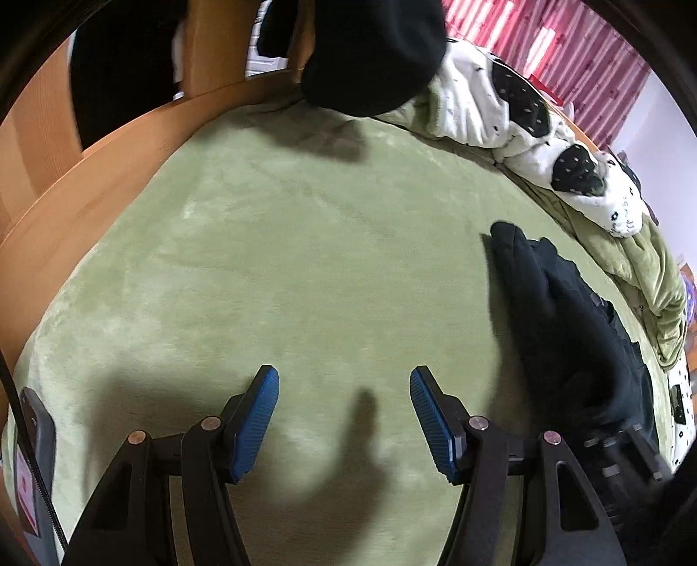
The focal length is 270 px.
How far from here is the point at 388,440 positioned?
0.14 m

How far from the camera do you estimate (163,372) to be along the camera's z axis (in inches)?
4.43

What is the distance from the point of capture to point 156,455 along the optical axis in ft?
0.20

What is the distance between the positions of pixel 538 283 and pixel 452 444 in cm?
21.3

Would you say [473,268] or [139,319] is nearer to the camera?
[139,319]

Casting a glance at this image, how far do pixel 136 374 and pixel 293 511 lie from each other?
4.17 inches

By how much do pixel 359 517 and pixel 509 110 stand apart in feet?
1.92

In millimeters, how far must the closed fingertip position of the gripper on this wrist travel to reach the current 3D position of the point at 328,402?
21

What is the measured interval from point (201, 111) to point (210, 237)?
19.3 cm

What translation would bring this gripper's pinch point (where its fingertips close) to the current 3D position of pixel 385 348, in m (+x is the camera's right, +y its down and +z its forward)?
(0.026, -0.006, 0.036)

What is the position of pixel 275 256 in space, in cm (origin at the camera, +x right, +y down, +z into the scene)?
(-4.7, -3.2, 17.8)

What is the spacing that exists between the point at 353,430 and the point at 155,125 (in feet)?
1.02

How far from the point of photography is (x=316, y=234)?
201 mm

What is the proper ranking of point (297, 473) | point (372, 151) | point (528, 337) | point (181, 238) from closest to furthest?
1. point (297, 473)
2. point (181, 238)
3. point (528, 337)
4. point (372, 151)

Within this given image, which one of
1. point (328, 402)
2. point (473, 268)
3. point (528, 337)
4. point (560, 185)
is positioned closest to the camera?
point (328, 402)

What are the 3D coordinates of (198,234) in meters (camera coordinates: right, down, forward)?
(-0.104, -0.049, 0.167)

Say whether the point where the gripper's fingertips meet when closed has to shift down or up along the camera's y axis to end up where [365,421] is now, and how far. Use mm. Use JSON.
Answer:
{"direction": "down", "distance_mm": 30}

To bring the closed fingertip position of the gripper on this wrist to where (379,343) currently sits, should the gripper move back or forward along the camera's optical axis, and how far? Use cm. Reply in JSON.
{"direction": "forward", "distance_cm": 3.6}

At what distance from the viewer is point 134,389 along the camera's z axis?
0.332 ft

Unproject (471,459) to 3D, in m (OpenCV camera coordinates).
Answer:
(0.037, 0.046, 0.063)

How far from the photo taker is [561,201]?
0.43m

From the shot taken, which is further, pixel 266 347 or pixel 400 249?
pixel 400 249

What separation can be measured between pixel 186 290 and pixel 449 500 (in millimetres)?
205

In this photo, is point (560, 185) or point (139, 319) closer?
point (139, 319)

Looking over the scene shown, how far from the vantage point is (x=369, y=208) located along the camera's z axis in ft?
0.78

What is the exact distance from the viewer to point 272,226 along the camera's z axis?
19.3cm

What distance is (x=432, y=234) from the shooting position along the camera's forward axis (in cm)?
24.7
